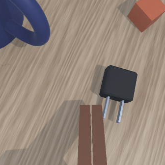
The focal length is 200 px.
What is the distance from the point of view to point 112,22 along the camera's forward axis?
0.624 feet

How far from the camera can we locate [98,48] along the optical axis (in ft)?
0.60

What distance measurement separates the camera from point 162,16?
20.0 cm

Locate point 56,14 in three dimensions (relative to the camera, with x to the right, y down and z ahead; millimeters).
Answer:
(-24, -62, 184)

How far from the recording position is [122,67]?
0.593 ft

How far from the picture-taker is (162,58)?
18.8 centimetres

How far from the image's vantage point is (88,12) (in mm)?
189

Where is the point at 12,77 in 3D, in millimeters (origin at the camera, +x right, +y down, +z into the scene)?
(-57, -4, 166)

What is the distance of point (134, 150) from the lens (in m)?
0.16

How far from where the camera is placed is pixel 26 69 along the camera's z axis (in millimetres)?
169

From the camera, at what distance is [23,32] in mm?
147
